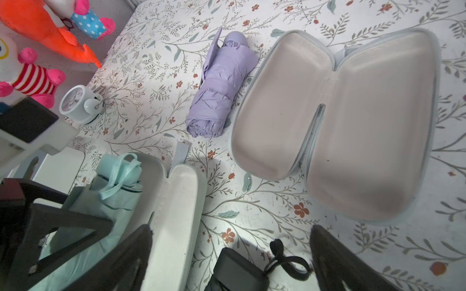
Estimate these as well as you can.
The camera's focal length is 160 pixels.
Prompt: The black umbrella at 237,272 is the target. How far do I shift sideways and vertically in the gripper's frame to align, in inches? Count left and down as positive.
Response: (-0.2, 3.5)

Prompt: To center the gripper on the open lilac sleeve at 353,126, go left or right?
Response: right

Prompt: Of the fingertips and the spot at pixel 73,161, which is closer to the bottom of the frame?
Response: the fingertips

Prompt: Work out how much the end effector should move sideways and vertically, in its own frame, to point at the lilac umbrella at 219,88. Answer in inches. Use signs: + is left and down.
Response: (0.7, -1.9)

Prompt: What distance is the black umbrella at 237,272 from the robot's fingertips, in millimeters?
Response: 92

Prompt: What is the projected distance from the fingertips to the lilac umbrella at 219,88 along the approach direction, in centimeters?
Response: 17.6

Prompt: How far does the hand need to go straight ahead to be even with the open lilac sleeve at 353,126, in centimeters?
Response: 11.3

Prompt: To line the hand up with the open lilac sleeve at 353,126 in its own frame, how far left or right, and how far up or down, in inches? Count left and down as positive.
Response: (-5.4, -0.8)

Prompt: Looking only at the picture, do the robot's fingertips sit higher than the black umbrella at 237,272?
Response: yes

